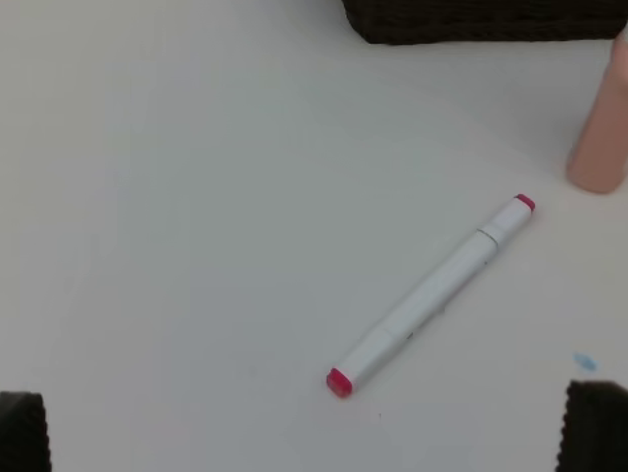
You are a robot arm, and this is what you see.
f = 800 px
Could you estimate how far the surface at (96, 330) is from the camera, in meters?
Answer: Approximately 0.419 meters.
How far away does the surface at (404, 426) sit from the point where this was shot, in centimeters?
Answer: Approximately 39.3 centimeters.
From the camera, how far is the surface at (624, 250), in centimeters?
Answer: 45.1 centimeters, roughly.
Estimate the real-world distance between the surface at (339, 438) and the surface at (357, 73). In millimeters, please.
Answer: Estimated: 245 millimeters.
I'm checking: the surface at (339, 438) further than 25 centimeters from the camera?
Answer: Yes.
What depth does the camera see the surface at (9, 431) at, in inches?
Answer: About 4.1 inches from the camera.
